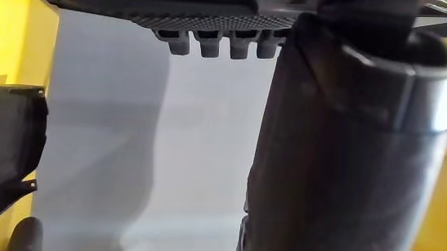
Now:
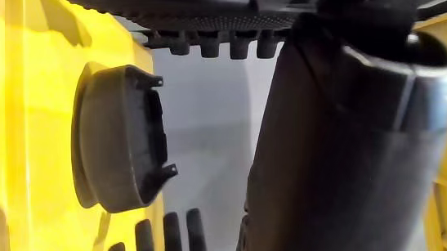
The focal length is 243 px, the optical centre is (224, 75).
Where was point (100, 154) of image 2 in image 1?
out of view
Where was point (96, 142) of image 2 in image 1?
out of view
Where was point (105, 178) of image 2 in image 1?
out of view
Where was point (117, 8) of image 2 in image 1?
on the gripper
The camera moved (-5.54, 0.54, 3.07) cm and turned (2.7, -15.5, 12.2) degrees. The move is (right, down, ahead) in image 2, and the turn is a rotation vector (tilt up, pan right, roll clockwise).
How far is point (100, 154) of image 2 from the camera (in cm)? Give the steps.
In image 1: out of view, so can't triangulate
Estimated depth ≈ 19.7 cm
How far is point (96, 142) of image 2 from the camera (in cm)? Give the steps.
In image 1: out of view, so can't triangulate
Estimated depth ≈ 19.7 cm
